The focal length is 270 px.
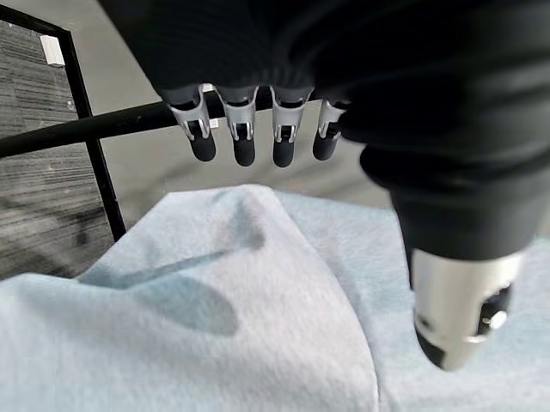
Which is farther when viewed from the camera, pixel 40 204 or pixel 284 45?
pixel 40 204

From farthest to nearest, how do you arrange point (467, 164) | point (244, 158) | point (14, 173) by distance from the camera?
point (14, 173), point (244, 158), point (467, 164)

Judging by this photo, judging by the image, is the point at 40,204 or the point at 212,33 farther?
the point at 40,204

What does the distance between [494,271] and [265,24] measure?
0.270 feet

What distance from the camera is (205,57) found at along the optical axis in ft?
0.24

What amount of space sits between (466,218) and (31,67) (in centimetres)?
102.0

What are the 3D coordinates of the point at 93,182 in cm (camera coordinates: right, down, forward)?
(-57.2, -12.2, 82.5)

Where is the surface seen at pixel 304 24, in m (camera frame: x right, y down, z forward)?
(0.005, -0.042, 0.057)

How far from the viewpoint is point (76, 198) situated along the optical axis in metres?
0.78

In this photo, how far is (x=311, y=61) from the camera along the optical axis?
6.3 centimetres

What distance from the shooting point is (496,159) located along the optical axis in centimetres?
5.3

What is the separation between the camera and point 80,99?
2.632 ft

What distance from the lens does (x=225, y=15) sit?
0.204 ft

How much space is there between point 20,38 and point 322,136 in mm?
954

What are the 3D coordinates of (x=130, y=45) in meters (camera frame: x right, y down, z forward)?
(-0.041, -0.049, 0.074)

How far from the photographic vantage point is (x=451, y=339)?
85mm

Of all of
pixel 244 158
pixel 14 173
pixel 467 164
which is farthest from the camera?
pixel 14 173

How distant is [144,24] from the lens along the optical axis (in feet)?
0.22

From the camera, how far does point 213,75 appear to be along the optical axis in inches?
3.21

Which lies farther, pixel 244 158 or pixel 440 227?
pixel 244 158

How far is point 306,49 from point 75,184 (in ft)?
3.06

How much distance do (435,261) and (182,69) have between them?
0.09 m

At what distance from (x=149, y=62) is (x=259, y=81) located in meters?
0.03
